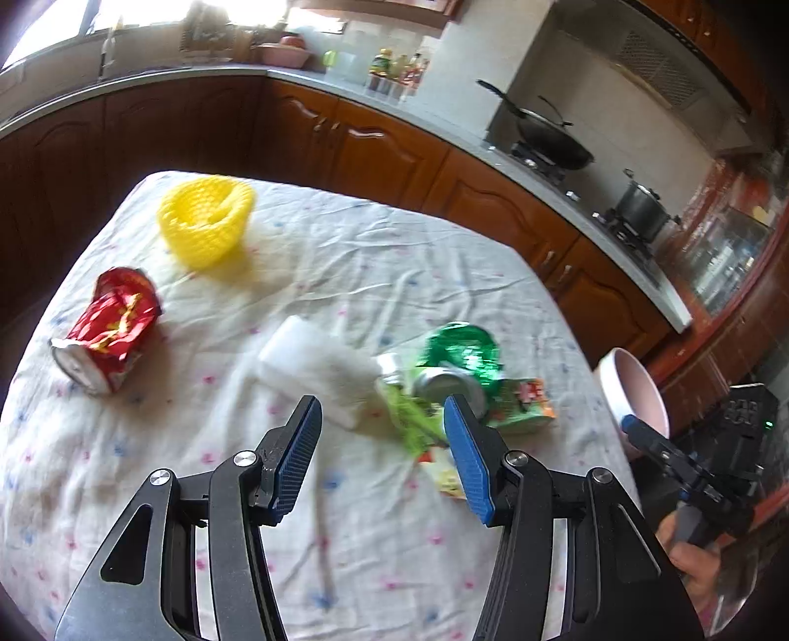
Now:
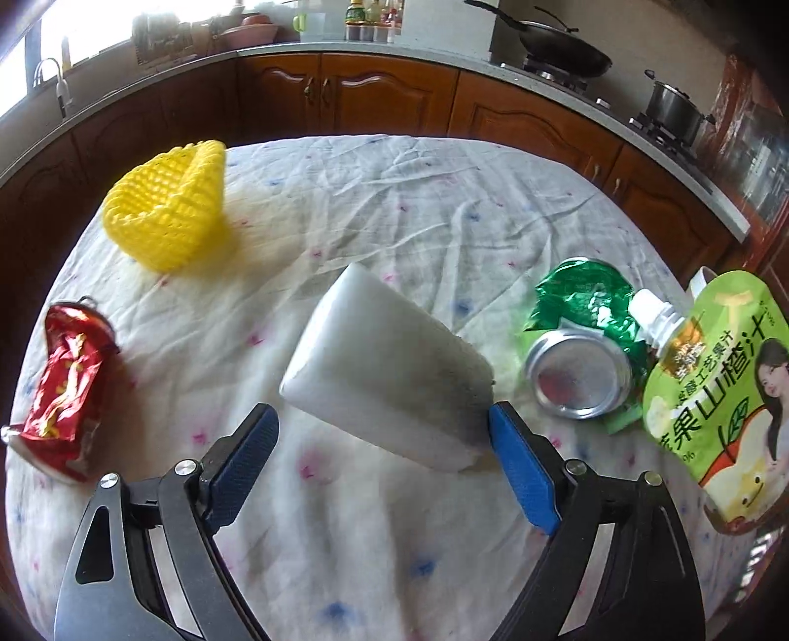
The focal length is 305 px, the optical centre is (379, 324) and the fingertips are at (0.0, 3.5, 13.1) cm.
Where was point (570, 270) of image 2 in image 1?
[454, 330]
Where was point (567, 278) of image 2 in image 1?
[451, 335]
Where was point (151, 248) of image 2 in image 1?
[192, 251]
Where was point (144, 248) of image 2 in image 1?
[187, 249]
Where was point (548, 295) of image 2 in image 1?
[435, 345]
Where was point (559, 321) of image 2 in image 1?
[439, 362]
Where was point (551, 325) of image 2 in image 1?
[433, 364]
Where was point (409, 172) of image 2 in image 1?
[376, 239]
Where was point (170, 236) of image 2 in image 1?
[208, 247]
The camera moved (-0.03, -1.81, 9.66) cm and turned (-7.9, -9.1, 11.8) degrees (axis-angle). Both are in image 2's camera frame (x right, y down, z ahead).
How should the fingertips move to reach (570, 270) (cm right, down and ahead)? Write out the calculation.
In image 1: (454, 330)
Lens distortion: too large to triangulate
Estimated depth: about 14.2 cm
Right of the camera: about 10.5 cm
Down from the camera: about -2.9 cm
Offset = (right, down, depth) - fingertips = (10.5, -2.9, 14.2) - (0.0, 3.5, 13.1) = (10.5, -6.4, 1.1) cm
Between the fingers? no
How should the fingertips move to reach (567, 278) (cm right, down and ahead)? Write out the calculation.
In image 1: (451, 335)
Lens distortion: too large to triangulate
Estimated depth: about 14.3 cm
Right of the camera: about 10.3 cm
Down from the camera: about -2.5 cm
Offset = (right, down, depth) - fingertips = (10.3, -2.5, 14.3) - (0.0, 3.5, 13.1) = (10.3, -6.0, 1.2) cm
Between the fingers? no
